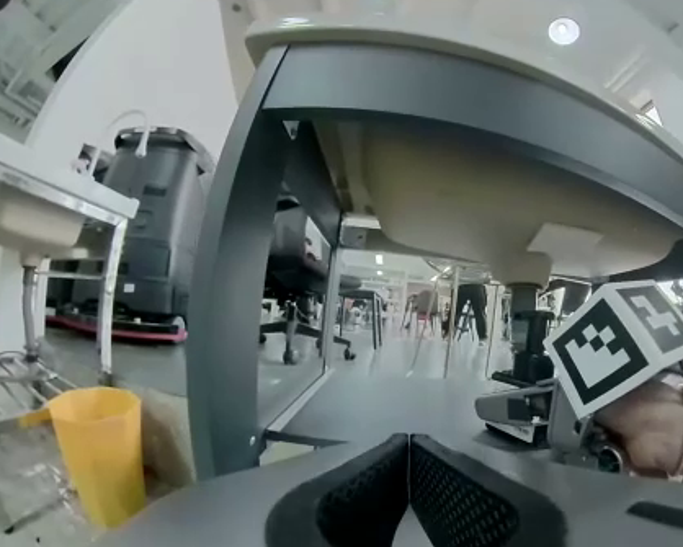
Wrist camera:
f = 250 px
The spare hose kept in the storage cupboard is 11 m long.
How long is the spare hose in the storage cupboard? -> The spare hose is 11 m long.
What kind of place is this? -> It is a large indoor space with white walls, sinks and office-style furniture.
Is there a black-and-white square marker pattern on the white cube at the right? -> Yes, there is.
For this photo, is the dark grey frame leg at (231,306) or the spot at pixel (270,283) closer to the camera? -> the dark grey frame leg at (231,306)
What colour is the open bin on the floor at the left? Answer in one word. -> Yellow
